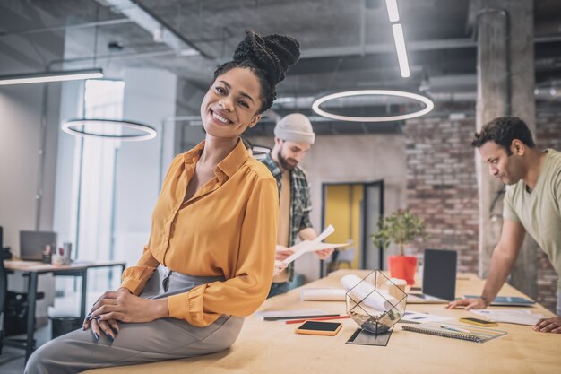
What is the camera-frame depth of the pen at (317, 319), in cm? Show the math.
Opposite edges: (285, 322), (349, 316)
Actual span across the line of sight ≈ 25.1 cm
Apparent span = √((349 − 285)² + (322 − 316)²) = 64 px
Focal length ≈ 480 px
Depth = focal length × actual span / apparent span = 480 × 25.1 / 64 = 188.2 cm
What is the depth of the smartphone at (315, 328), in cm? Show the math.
Opposite edges: (298, 327), (340, 329)
Actual span across the line of sight ≈ 14.3 cm
Apparent span = √((340 − 298)² + (329 − 327)²) = 42 px
Depth = focal length × actual span / apparent span = 480 × 14.3 / 42 = 163.4 cm
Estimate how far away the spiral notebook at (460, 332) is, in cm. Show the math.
Opposite edges: (403, 324), (497, 337)
Actual span across the line of sight ≈ 32.7 cm
Apparent span = √((497 − 403)² + (337 − 324)²) = 95 px
Depth = focal length × actual span / apparent span = 480 × 32.7 / 95 = 165.2 cm
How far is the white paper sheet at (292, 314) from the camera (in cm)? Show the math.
Opposite edges: (257, 316), (338, 313)
Actual span across the line of sight ≈ 31.9 cm
Apparent span = √((338 − 257)² + (316 − 313)²) = 81 px
Depth = focal length × actual span / apparent span = 480 × 31.9 / 81 = 189.0 cm
